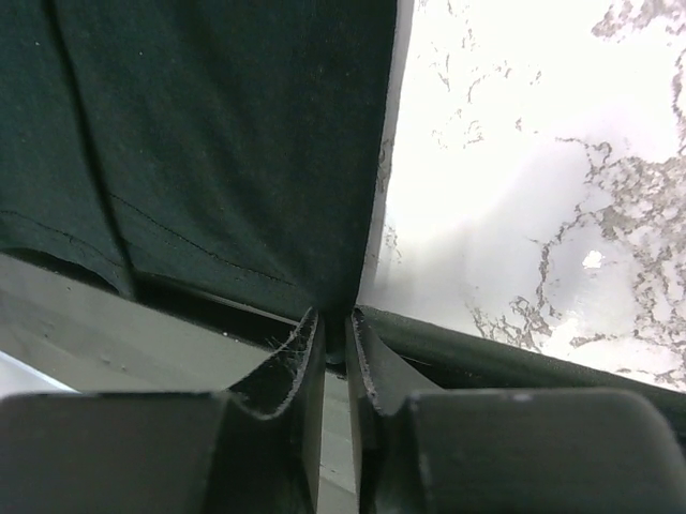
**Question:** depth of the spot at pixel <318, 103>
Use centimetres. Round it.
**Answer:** 11 cm

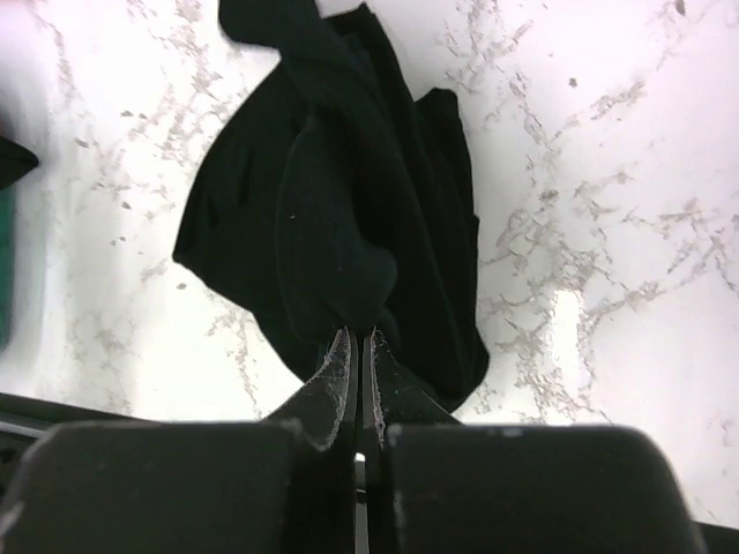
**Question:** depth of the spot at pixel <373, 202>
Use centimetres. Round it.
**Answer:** 27 cm

